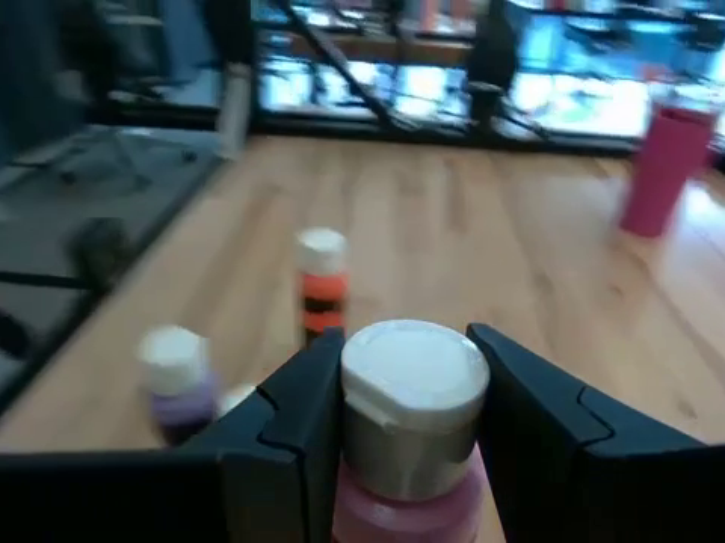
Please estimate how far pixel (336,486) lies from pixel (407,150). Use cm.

70.5 cm.

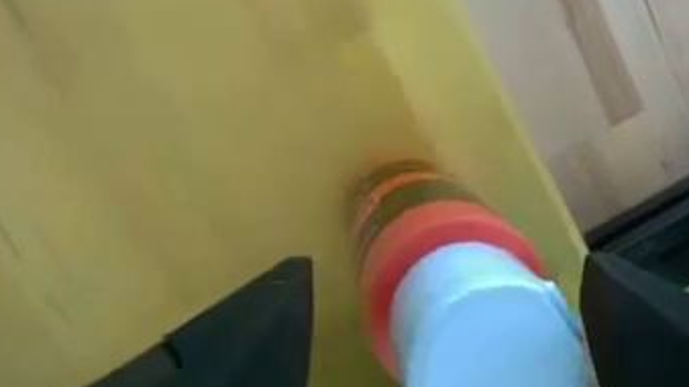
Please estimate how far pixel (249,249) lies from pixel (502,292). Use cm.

11.0 cm.

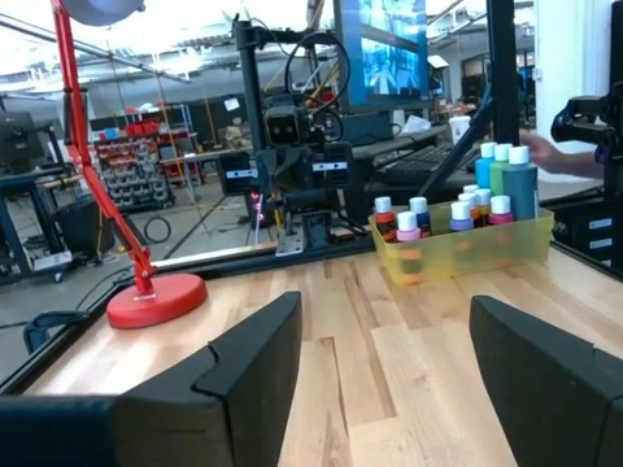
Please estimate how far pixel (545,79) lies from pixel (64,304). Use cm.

289.1 cm.

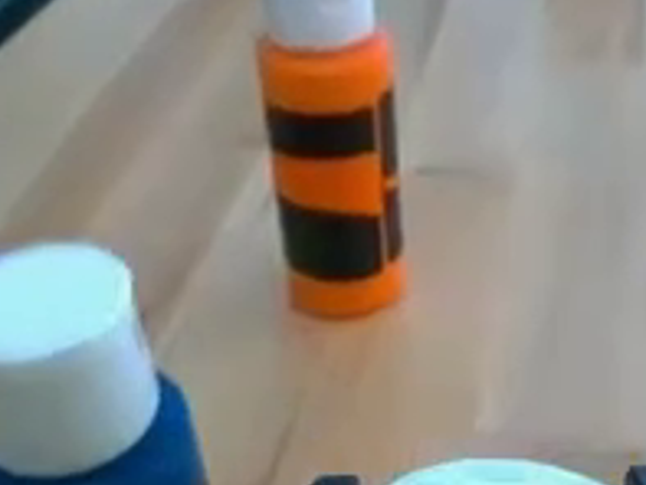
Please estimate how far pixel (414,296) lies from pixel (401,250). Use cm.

2.4 cm.

